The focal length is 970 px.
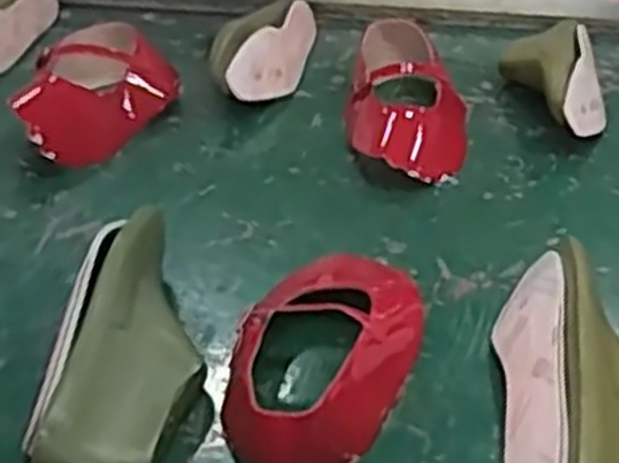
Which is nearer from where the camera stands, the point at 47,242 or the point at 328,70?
the point at 47,242

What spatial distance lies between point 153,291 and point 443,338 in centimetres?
22.7

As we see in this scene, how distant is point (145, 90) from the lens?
1083 mm

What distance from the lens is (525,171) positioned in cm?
96.8

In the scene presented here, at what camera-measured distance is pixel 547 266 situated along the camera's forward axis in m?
0.759

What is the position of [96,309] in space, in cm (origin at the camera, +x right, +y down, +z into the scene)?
(-15.3, 5.5, 73.2)

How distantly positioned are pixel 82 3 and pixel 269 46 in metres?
0.418

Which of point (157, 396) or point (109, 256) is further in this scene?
point (109, 256)

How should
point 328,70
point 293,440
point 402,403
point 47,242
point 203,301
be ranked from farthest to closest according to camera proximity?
point 328,70 → point 47,242 → point 203,301 → point 402,403 → point 293,440

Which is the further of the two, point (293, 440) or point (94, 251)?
point (94, 251)

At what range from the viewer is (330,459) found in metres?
0.664

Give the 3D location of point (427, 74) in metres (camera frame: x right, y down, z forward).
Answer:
(0.131, -0.174, 1.063)

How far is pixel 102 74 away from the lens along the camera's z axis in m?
1.163

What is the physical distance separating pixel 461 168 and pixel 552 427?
392 mm

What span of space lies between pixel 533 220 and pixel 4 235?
488 mm

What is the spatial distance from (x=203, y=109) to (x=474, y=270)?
426 millimetres

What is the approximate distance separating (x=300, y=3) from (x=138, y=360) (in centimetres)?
68.5

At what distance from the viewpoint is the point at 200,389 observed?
2.440 ft

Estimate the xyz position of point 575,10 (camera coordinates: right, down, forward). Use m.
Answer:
(0.347, -0.290, 1.230)

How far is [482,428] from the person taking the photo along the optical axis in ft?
2.265

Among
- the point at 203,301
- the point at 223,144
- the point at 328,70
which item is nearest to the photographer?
the point at 203,301

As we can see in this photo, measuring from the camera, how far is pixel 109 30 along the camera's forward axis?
1215 millimetres

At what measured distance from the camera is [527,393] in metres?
0.676
